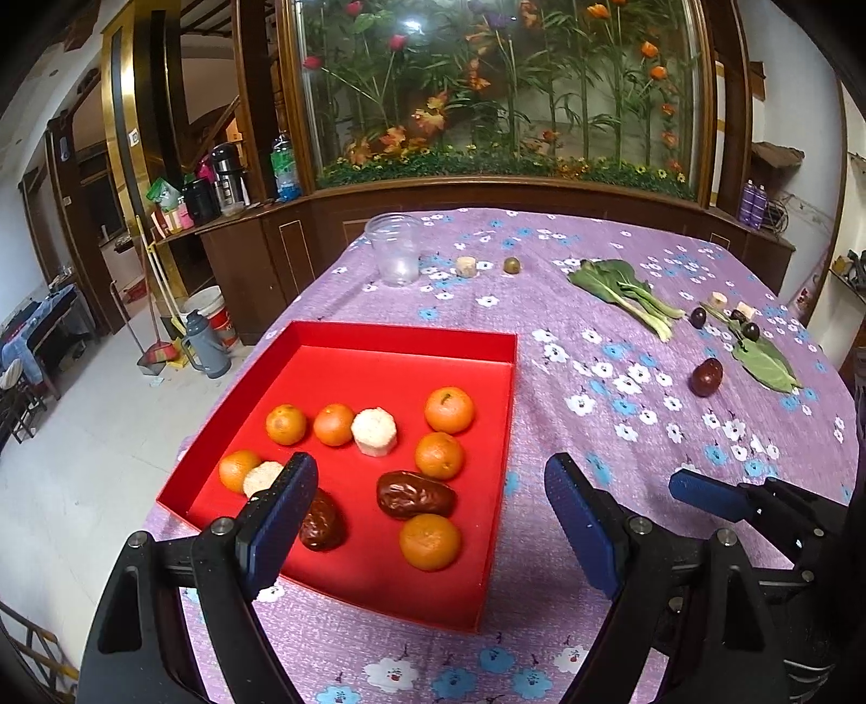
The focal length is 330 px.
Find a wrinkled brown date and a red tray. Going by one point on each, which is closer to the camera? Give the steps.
Wrinkled brown date: pixel (404, 495), depth ~ 18.4 cm
Red tray: pixel (317, 365), depth ~ 32.2 cm
Comparison: 18.4 < 32.2
Answer: wrinkled brown date
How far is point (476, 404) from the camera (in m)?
0.27
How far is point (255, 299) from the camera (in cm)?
148.6
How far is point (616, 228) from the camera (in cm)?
58.8
